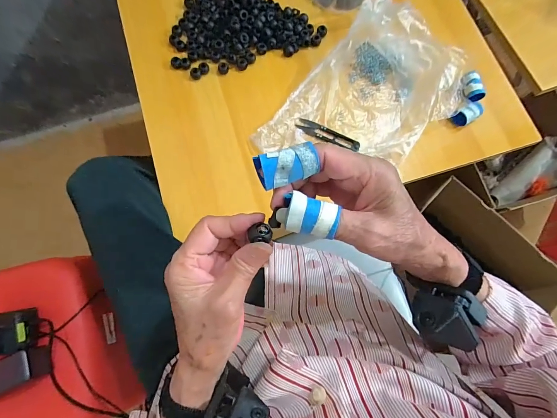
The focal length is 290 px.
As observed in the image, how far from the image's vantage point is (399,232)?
0.197 m

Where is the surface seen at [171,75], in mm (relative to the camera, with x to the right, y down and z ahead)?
(-174, -218, 490)

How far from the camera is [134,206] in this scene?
422 mm

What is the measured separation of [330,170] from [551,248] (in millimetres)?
1202

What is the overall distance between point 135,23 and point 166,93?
0.152 meters

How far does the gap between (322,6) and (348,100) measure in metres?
0.190

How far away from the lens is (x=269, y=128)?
46.4 centimetres

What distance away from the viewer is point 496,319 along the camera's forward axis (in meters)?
0.240

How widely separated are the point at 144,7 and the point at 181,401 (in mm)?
604

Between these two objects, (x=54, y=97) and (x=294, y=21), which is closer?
(x=294, y=21)

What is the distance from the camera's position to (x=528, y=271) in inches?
28.94

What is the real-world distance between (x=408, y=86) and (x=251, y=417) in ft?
1.623

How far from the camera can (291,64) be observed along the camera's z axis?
503 mm

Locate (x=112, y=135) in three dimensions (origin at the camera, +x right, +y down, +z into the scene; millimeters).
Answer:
(-588, -259, 1061)

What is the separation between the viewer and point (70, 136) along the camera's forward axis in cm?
101.9

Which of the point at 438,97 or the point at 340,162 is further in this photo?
the point at 438,97

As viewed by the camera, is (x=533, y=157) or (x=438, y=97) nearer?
(x=438, y=97)

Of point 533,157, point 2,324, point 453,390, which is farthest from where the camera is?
point 533,157

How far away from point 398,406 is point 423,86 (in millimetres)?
437

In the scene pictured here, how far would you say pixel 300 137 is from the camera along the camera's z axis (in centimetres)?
45.6

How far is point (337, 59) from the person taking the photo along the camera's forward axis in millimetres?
473

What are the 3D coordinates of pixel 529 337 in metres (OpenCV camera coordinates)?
(0.214, 0.109, 0.245)

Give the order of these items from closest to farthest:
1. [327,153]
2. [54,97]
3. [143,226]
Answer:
[327,153] → [143,226] → [54,97]
